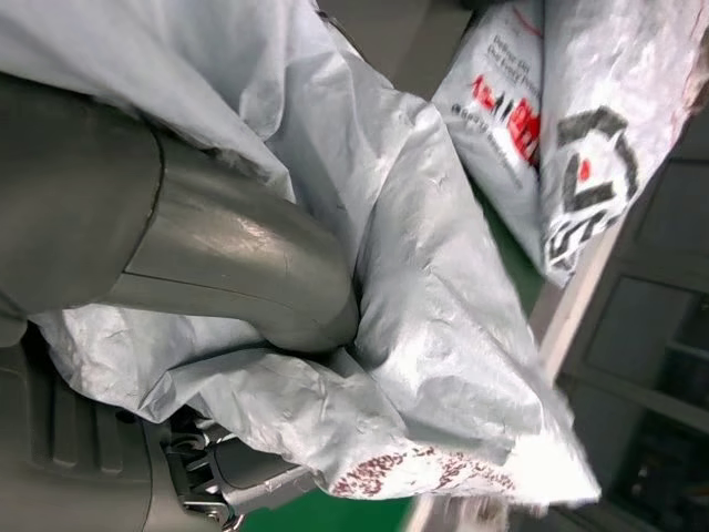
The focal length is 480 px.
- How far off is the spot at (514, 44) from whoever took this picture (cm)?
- 41.3 cm.
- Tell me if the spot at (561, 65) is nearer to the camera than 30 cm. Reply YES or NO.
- NO.
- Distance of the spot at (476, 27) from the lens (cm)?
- 40.3 cm.
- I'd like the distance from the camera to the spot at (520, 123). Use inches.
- 17.0 in.
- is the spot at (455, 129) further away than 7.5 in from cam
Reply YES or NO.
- YES.
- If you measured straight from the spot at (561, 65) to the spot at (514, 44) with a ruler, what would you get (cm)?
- 4.4 cm.
